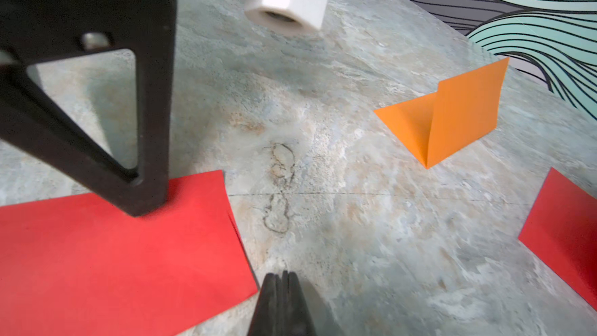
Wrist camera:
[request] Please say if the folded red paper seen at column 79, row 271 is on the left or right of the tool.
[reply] left
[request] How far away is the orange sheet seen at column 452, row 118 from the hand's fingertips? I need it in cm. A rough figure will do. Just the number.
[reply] 17
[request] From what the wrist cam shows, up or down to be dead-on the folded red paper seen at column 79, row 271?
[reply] up
